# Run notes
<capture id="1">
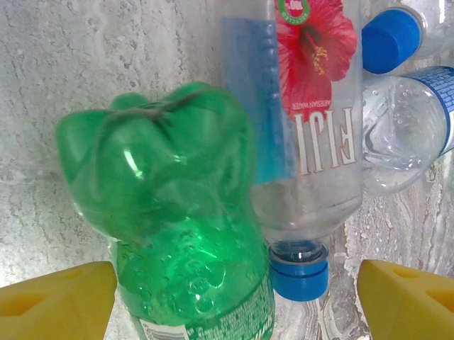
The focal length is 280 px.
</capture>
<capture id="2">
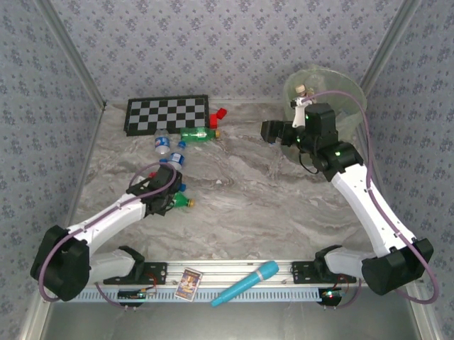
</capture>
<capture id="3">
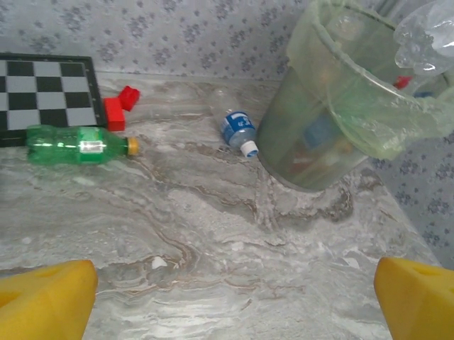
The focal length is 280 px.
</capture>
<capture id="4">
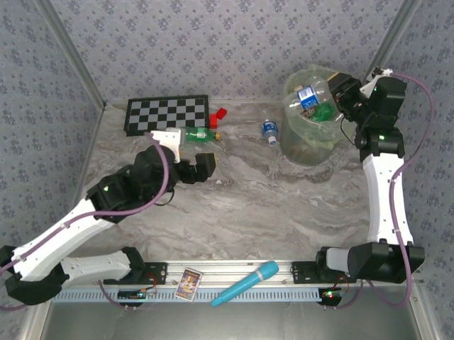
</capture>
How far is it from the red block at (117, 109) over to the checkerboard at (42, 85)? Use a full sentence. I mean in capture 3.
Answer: The estimated distance from the checkerboard at (42, 85) to the red block at (117, 109) is 126 millimetres.
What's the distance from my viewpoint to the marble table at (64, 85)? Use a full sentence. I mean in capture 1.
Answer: The photo places the marble table at (64, 85) at a depth of 116 millimetres.
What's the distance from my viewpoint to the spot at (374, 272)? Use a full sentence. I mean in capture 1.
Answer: By my estimate, the spot at (374, 272) is 81 millimetres from the camera.
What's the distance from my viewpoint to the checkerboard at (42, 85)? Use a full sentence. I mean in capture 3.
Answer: The camera is separated from the checkerboard at (42, 85) by 476 millimetres.
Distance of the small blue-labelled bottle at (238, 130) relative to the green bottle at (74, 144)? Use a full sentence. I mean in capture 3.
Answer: The vector from the green bottle at (74, 144) to the small blue-labelled bottle at (238, 130) has a length of 288 millimetres.
